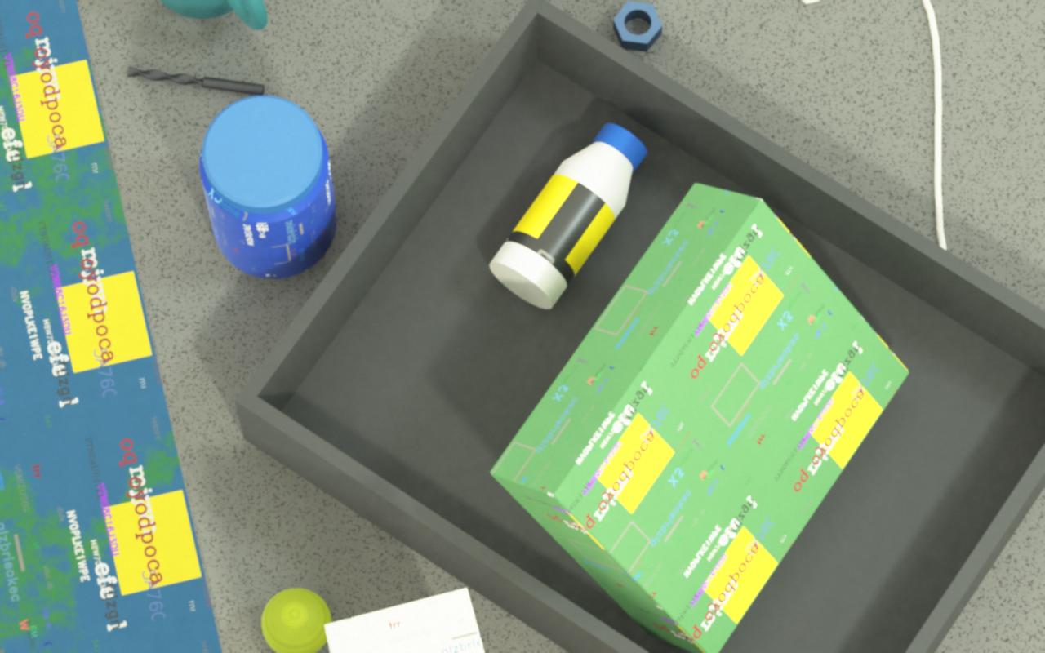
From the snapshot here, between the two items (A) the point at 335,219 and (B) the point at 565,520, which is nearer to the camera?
(B) the point at 565,520

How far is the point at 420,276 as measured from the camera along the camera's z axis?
242.3 cm

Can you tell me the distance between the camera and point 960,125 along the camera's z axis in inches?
96.63

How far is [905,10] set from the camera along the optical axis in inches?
97.56

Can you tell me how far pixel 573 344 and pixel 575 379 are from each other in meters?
0.146

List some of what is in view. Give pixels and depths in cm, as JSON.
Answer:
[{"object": "nut", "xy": [638, 13], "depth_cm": 247.0}, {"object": "box", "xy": [702, 419], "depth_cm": 227.1}]

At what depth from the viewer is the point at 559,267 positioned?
238.4 centimetres

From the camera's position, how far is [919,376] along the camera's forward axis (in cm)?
240.2

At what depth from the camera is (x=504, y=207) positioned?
7.993 feet

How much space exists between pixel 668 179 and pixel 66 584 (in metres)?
1.033

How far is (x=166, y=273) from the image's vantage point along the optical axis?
242.8 centimetres

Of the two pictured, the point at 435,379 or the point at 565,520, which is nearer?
the point at 565,520

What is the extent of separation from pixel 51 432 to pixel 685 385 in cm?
120.2

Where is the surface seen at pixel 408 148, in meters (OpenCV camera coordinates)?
(-0.068, -0.105, 2.452)

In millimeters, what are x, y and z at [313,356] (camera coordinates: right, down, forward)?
(-121, 17, 2389)

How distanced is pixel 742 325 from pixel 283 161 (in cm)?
27.5

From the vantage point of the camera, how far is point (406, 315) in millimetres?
2415
